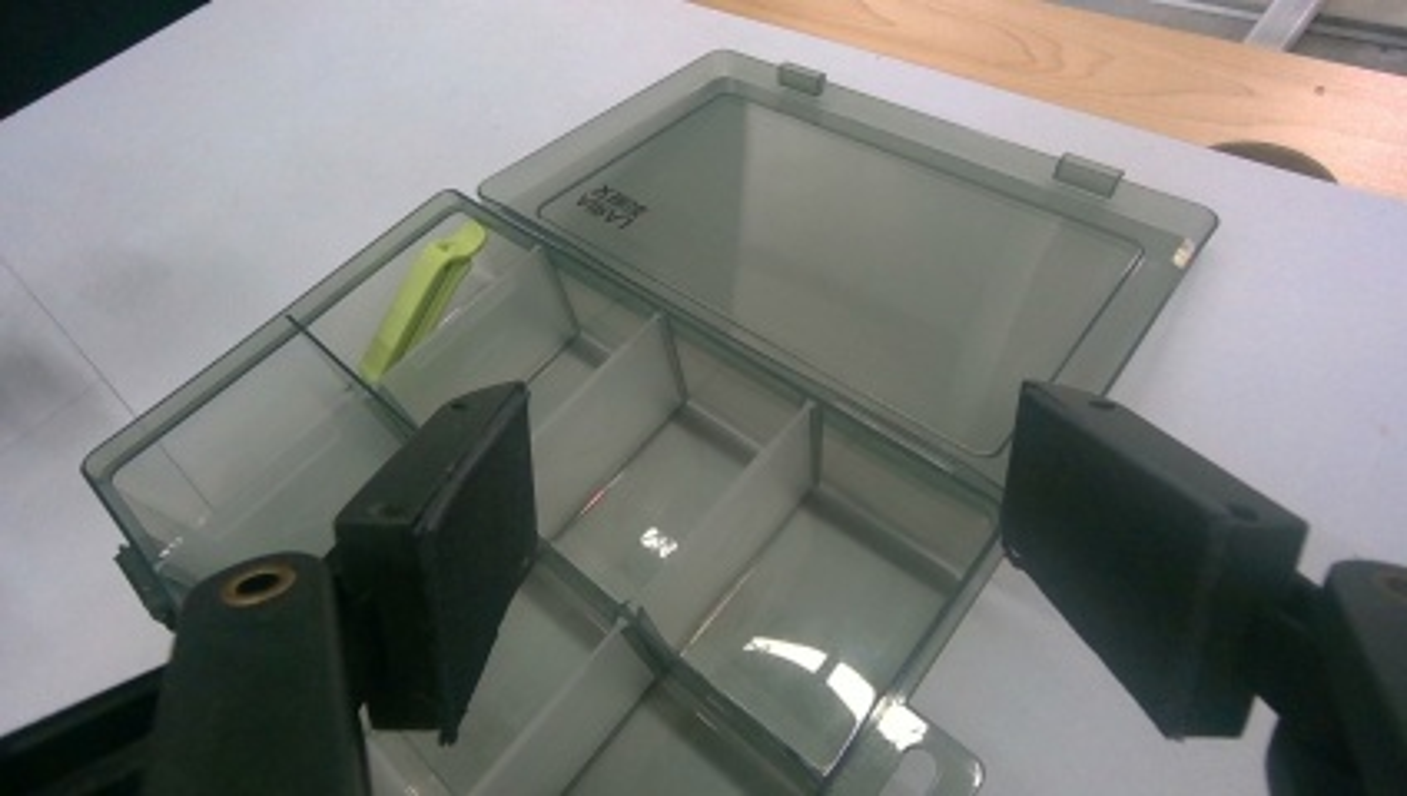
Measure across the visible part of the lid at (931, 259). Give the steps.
Actual span ≈ 20.2 cm
Endpoints: (627, 102), (1122, 358)
Span in pixels = √((1122 - 627)² + (358 - 102)²) = 557 px
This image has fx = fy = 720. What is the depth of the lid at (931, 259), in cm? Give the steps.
Depth = focal length × actual span / span in pixels = 720 × 20.2 / 557 = 26.1 cm
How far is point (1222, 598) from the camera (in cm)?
6.5
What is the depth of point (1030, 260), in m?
0.234
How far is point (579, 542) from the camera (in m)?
0.202
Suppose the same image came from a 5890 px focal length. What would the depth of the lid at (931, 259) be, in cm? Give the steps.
Depth = focal length × actual span / span in pixels = 5890 × 20.2 / 557 = 213.6 cm
